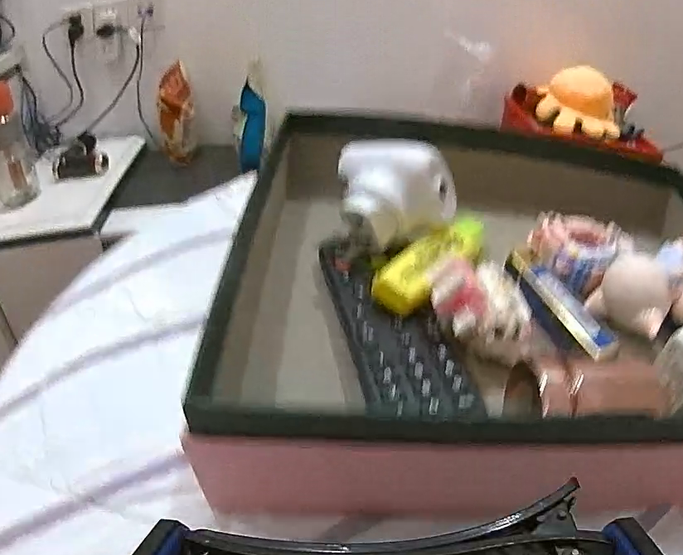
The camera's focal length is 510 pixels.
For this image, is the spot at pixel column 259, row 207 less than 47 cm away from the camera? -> yes
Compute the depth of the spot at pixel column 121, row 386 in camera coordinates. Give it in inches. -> 8.3 in
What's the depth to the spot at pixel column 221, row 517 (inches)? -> 6.5 in
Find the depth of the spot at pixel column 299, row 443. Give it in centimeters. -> 14.2 cm
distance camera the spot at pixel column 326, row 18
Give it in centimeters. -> 101.6 cm
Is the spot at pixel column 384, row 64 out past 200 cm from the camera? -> no
